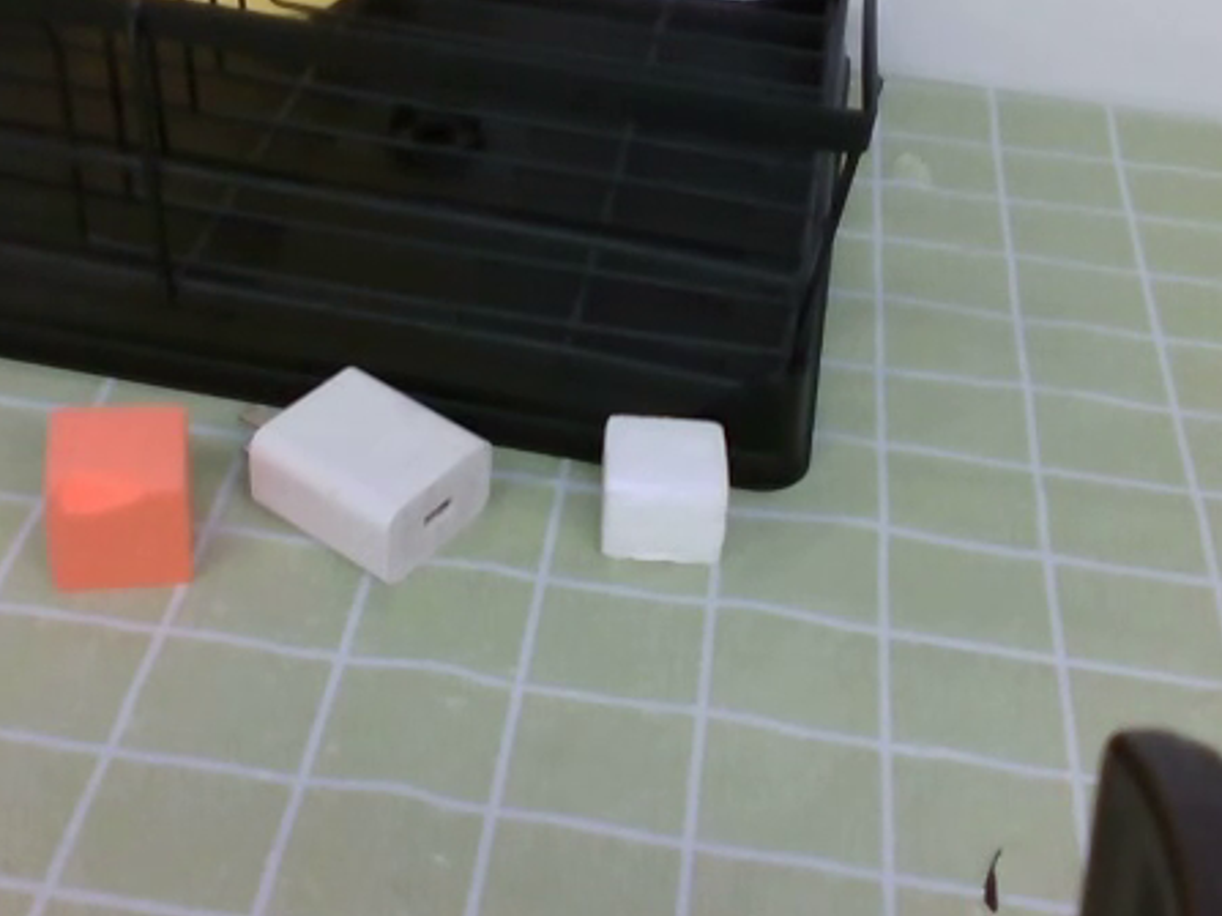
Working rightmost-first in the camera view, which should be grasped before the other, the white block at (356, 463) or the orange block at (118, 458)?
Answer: the white block
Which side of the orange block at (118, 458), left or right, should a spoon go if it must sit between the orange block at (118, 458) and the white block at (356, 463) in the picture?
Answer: right
